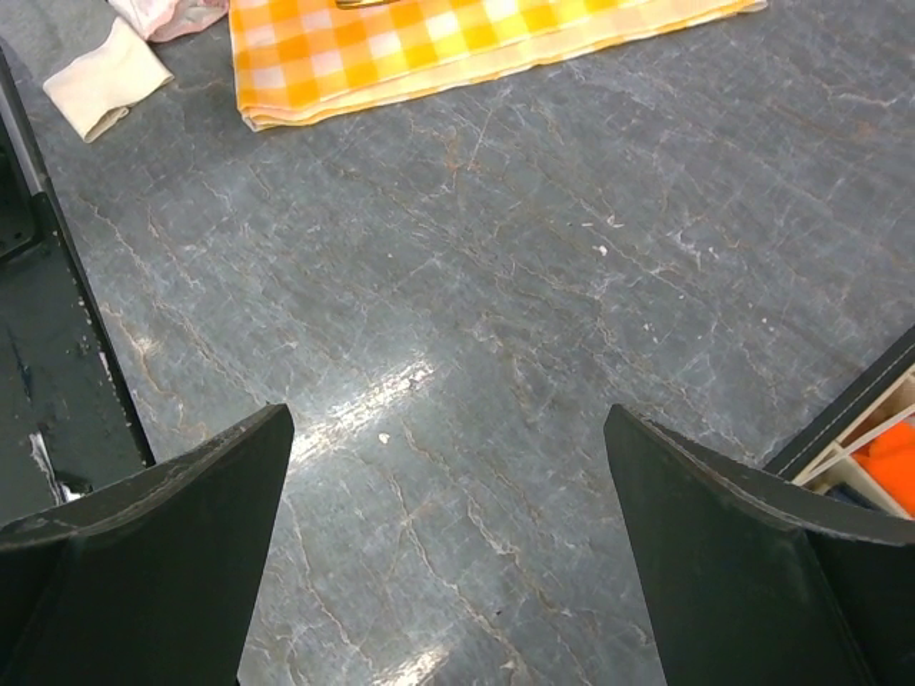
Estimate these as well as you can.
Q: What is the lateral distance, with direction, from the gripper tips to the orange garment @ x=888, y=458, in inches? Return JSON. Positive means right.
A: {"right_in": 9.1}
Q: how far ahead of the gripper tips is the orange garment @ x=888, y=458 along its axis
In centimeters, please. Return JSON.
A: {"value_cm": 6.2}
